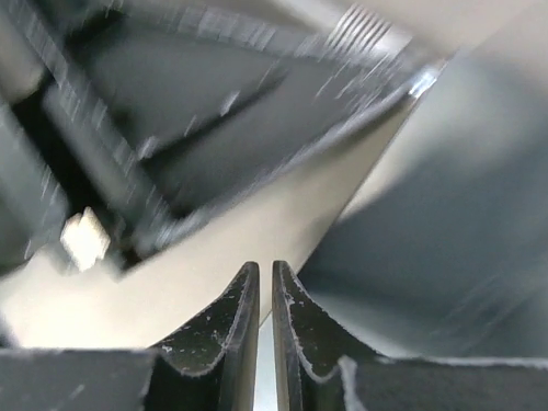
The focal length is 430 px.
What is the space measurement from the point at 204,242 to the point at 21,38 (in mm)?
116

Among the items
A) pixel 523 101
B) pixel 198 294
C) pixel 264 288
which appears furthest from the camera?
pixel 198 294

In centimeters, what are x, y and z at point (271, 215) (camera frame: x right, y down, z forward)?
(-0.1, 0.4, 17.4)

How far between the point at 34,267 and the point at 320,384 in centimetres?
27.8

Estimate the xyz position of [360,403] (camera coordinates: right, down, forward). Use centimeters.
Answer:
(0.7, 1.5, 3.2)

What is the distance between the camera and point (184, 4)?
0.569ft

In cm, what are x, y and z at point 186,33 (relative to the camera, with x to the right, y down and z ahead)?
(-2.3, -4.5, 11.1)

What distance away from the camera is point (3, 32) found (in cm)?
9.6

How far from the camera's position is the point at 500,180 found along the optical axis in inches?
4.91

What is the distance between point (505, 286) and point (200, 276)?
0.13 meters

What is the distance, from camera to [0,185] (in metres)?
0.09

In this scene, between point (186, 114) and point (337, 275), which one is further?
point (337, 275)

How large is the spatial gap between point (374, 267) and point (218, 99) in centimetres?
6.8

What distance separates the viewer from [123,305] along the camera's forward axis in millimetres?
233

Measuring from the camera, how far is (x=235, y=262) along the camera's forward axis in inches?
7.42

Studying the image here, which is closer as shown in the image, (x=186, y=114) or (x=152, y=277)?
(x=186, y=114)

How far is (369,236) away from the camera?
0.430ft

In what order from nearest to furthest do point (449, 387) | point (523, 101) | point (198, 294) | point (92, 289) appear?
point (449, 387) < point (523, 101) < point (198, 294) < point (92, 289)

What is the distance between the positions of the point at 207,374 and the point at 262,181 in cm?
7.1

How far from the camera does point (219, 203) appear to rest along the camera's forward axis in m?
0.10

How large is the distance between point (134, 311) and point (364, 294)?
0.14 m

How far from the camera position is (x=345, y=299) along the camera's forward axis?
13.6 cm

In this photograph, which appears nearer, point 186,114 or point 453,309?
point 186,114
